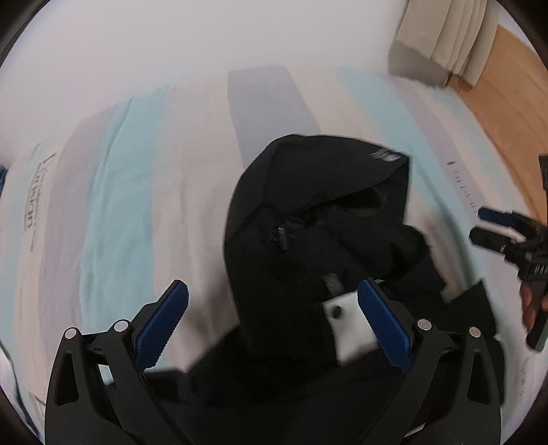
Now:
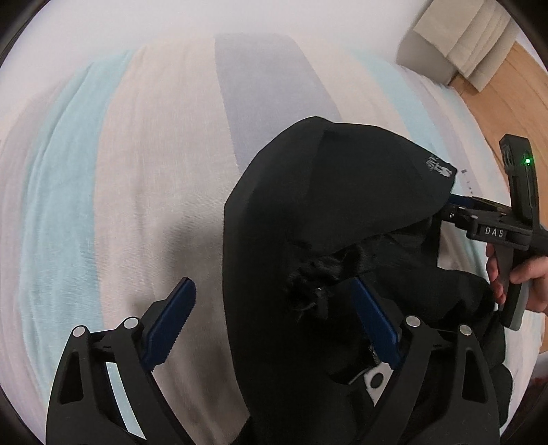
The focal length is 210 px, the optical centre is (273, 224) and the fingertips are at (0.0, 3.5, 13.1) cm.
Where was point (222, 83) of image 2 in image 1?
[233, 115]
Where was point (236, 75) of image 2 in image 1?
[244, 107]
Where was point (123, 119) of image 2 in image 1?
[168, 141]
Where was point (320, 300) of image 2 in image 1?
[282, 235]
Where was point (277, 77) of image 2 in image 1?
[274, 106]
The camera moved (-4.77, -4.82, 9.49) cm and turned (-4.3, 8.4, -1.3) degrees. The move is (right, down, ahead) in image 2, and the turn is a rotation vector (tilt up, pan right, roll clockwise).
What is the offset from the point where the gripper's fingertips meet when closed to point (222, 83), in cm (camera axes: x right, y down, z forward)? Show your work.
Same point in image 1: (233, 115)
Lens distortion: too large to triangulate
Estimated depth ≈ 20.8 cm
Right of the camera ≈ -6.2 cm
Down from the camera ≈ -17.3 cm
Offset = (right, down, depth) - fingertips = (-6.2, -17.3, 20.8) - (0.0, 3.5, 13.1) = (-6.2, -20.8, 7.7) cm
Is that point where the fingertips would close? no
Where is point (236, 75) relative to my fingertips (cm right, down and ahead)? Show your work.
Same point in image 1: (244, 107)
Lens distortion: too large to triangulate
Estimated depth ≈ 21.7 cm
Right of the camera ≈ -4.7 cm
Down from the camera ≈ -19.3 cm
Offset = (right, down, depth) - fingertips = (-4.7, -19.3, 21.7) - (0.0, 3.5, 13.1) = (-4.7, -22.8, 8.6) cm
Is that point where the fingertips would close? no
